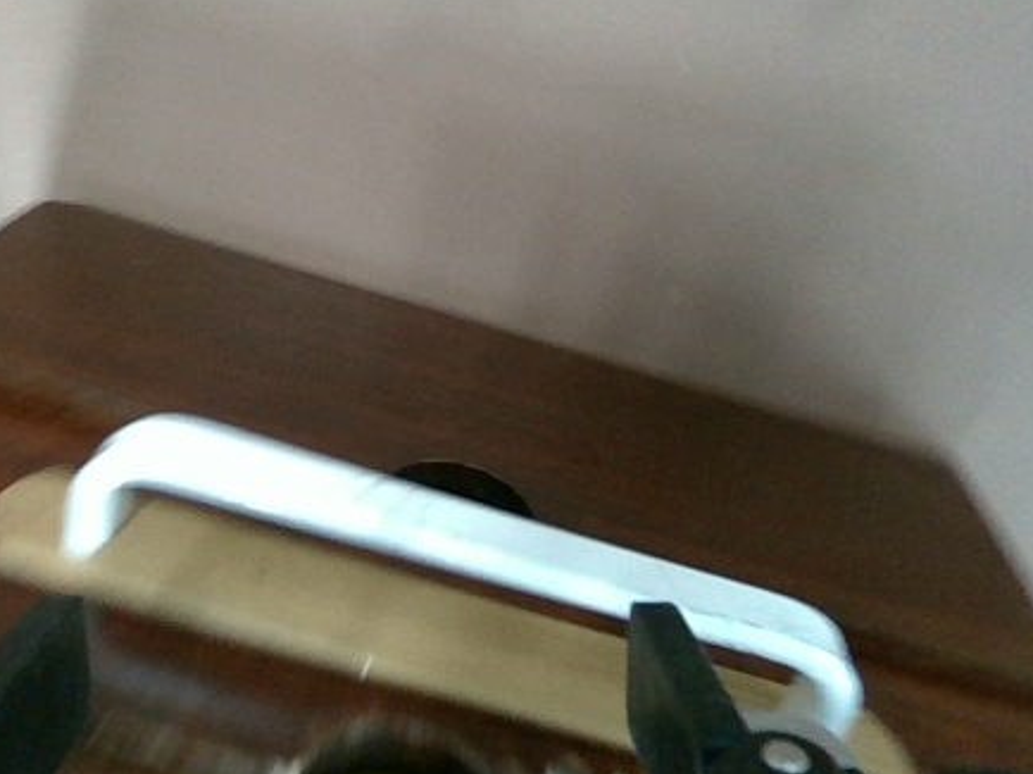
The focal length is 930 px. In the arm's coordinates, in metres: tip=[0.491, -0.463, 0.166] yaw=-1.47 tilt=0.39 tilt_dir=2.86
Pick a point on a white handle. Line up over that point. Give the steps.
White handle: pixel (458, 527)
Spot straight below the gripper: (381, 556)
Gap right in the image: about 0.015 m
Gap up in the image: about 0.006 m
Image right, in the arm's axes = (cos(yaw), sin(yaw)) = (cos(-1.47), sin(-1.47)) = (0.101, -0.995)
Image up, in the arm's axes = (-sin(yaw), cos(yaw)) = (0.995, 0.101)
Move = gap right * image right + gap up * image up = 0.015 * (0.101, -0.995) + 0.006 * (0.995, 0.101) = (0.007, -0.014) m
Goal = tip + move = (0.491, -0.463) + (0.007, -0.014) = (0.498, -0.477) m
Length of the move = sqrt(0.007^2 + (-0.014)^2) = 0.016 m
Lined up before the move (within 0.02 m)? 0.016 < 0.02, so yes
